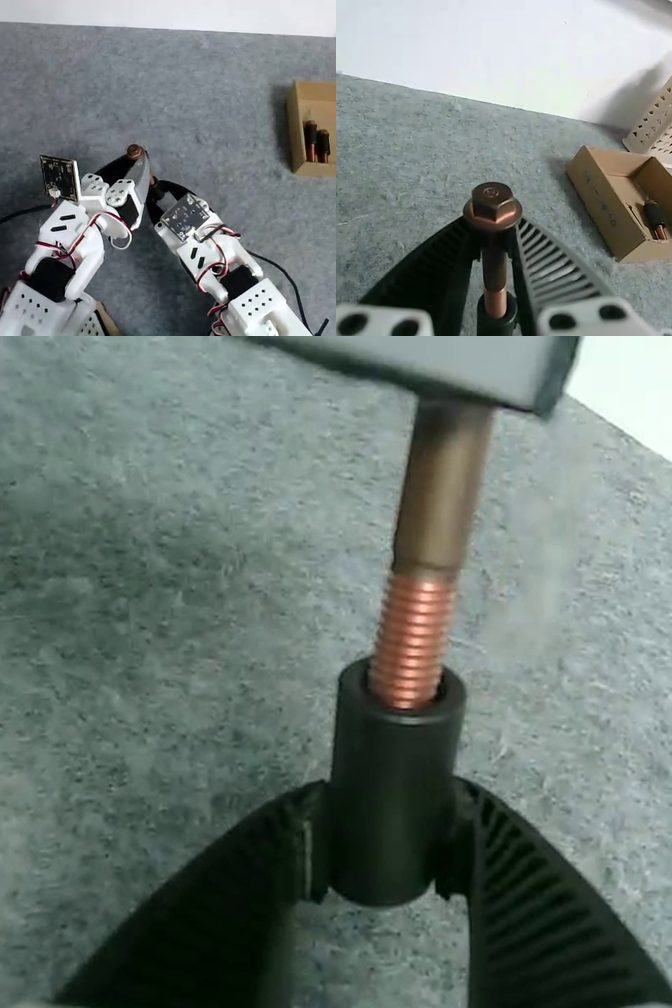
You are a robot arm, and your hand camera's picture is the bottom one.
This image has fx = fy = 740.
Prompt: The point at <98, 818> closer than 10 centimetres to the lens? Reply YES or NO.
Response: NO

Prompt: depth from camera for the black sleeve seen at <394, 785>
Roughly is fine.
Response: Around 11 centimetres

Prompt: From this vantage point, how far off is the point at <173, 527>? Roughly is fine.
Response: Around 29 centimetres

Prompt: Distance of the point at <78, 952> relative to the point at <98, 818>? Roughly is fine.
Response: Around 3 centimetres

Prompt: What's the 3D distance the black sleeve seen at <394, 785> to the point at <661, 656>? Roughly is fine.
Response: Around 23 centimetres

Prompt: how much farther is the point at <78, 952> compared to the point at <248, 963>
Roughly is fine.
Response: Around 9 centimetres

